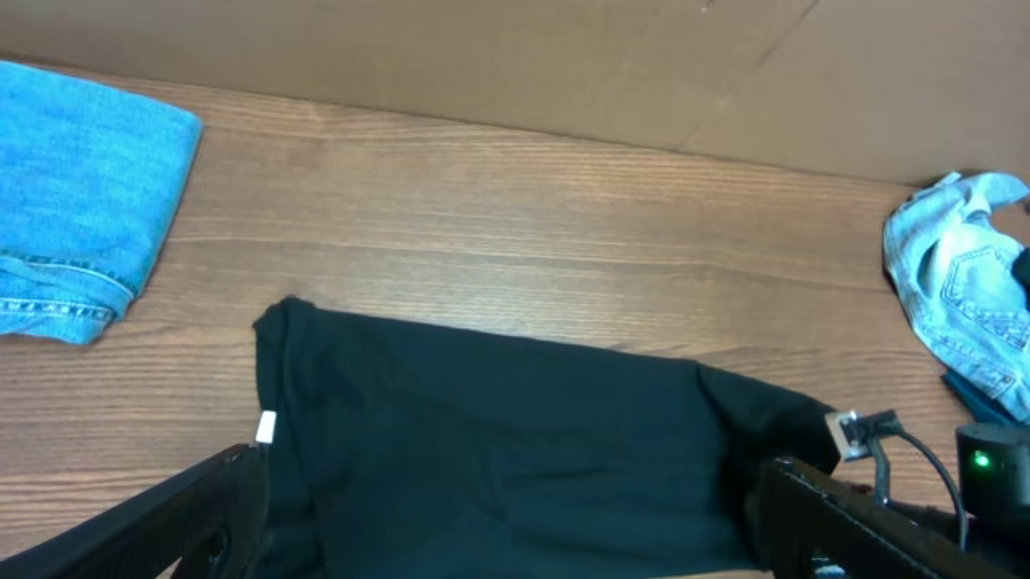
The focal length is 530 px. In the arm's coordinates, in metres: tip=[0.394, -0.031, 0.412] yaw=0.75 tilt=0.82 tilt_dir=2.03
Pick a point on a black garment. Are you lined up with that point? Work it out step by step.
Black garment: at (488, 455)
Going straight down, the gripper lands at: (380, 466)
Error right in the image ≈ 0.099 m
Error up in the image ≈ 0.010 m
Image right, in the arm's axes = (cos(yaw), sin(yaw)) = (cos(0.75), sin(0.75)) = (0.732, 0.682)
Image up, in the arm's axes = (-sin(yaw), cos(yaw)) = (-0.682, 0.732)
Move = error right × image right + error up × image up = 0.099 × (0.732, 0.682) + 0.010 × (-0.682, 0.732) = (0.066, 0.075) m
Target = tip + move = (0.394, -0.031) + (0.066, 0.075) = (0.460, 0.044) m
Distance to move = √(0.066² + 0.075²) = 0.100 m
Lined up (within 0.02 m)? 0.100 ≥ 0.02, so no
